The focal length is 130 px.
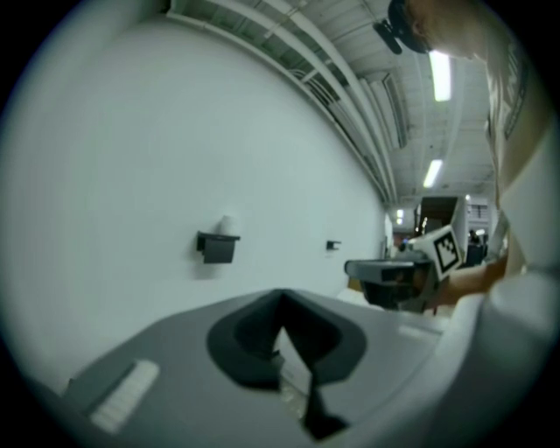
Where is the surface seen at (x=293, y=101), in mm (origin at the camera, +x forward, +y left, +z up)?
(915, -106, 1067)

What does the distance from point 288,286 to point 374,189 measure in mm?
3073

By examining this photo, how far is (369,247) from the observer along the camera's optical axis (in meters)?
2.452

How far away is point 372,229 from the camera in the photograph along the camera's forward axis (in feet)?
8.322

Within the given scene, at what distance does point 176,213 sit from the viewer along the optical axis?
480 millimetres

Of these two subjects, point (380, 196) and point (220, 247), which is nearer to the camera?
point (220, 247)

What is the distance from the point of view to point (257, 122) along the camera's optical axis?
2.337 feet

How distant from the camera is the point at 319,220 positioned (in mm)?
1152

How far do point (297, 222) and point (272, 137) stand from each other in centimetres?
61.8

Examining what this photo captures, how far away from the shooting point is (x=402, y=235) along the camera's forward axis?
17.141 ft

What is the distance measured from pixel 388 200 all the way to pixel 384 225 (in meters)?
0.976

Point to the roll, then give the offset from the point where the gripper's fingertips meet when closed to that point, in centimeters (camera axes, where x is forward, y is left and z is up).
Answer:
(228,225), offset (43.7, 23.5, 4.5)

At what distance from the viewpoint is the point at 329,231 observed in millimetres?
1275

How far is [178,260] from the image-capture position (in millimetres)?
486

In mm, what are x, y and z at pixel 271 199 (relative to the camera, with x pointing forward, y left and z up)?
(807, 60, 151)

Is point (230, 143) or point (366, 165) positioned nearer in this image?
point (230, 143)

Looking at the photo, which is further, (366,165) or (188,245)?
(366,165)

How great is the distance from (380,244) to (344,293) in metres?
2.928
